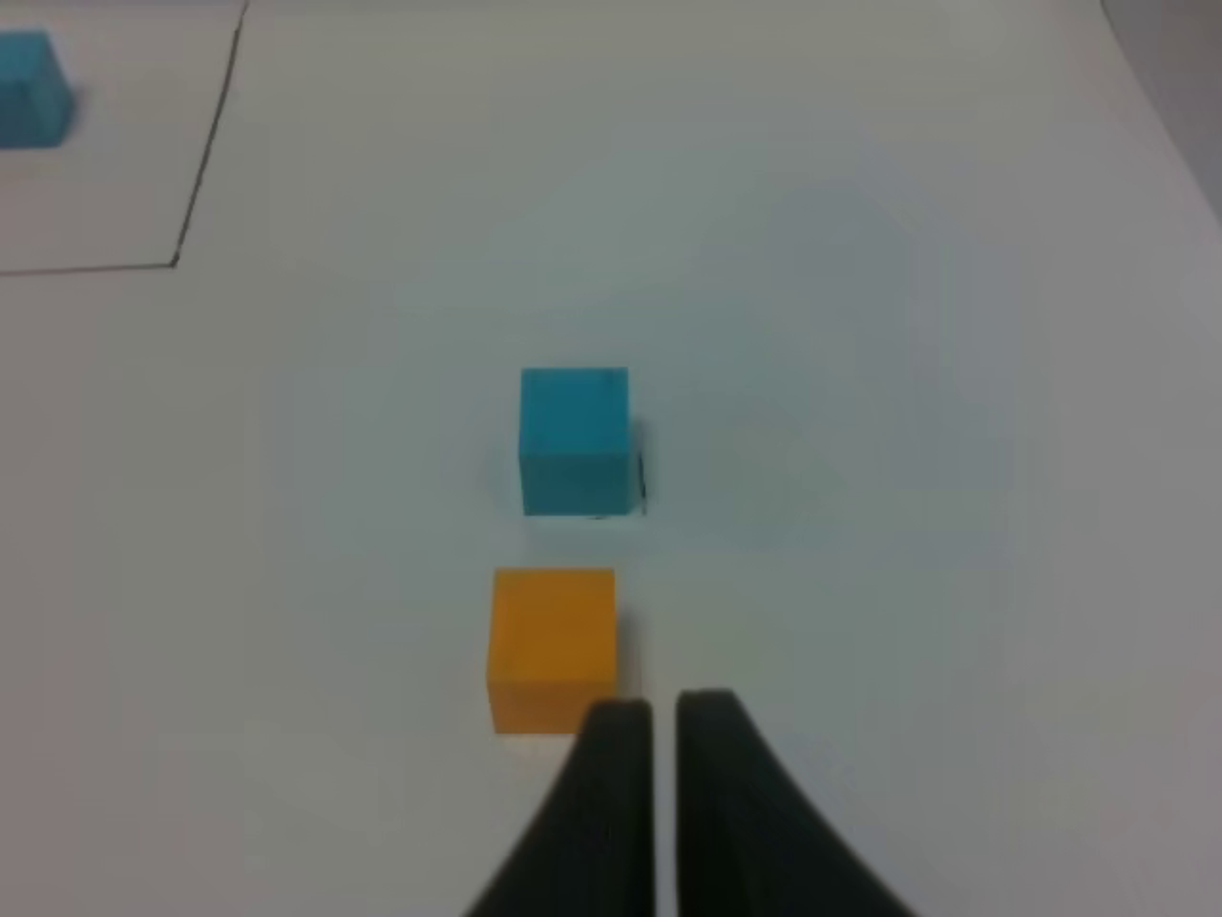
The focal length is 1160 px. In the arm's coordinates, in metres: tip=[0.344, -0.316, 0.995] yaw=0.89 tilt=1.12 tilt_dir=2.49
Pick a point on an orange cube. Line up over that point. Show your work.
Orange cube: pixel (554, 616)
Where the gripper would land: below the picture
Error right in the picture ≈ -0.025 m
Error up in the picture ≈ 0.152 m
Picture right, in the arm's axes = (cos(yaw), sin(yaw)) = (cos(0.89), sin(0.89)) = (0.629, 0.777)
Picture up, in the arm's axes = (-sin(yaw), cos(yaw)) = (-0.777, 0.629)
Move = error right * picture right + error up * picture up = -0.025 * (0.629, 0.777) + 0.152 * (-0.777, 0.629) = (-0.134, 0.076) m
Goal = tip + move = (0.344, -0.316) + (-0.134, 0.076) = (0.210, -0.240) m
Length of the move = sqrt((-0.134)^2 + 0.076^2) = 0.154 m
Lined up before the move (within 0.02 m)? 0.154 >= 0.02, so no
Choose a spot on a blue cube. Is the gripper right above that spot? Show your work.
Blue cube: pixel (575, 438)
Where the gripper would land: below the picture
Error right in the picture ≈ -0.019 m
Error up in the picture ≈ 0.225 m
Picture right, in the arm's axes = (cos(yaw), sin(yaw)) = (cos(0.89), sin(0.89)) = (0.629, 0.777)
Picture up, in the arm's axes = (-sin(yaw), cos(yaw)) = (-0.777, 0.629)
Move = error right * picture right + error up * picture up = -0.019 * (0.629, 0.777) + 0.225 * (-0.777, 0.629) = (-0.187, 0.127) m
Goal = tip + move = (0.344, -0.316) + (-0.187, 0.127) = (0.157, -0.189) m
Length of the move = sqrt((-0.187)^2 + 0.127^2) = 0.226 m
Lined up (within 0.02 m)? 0.226 >= 0.02, so no
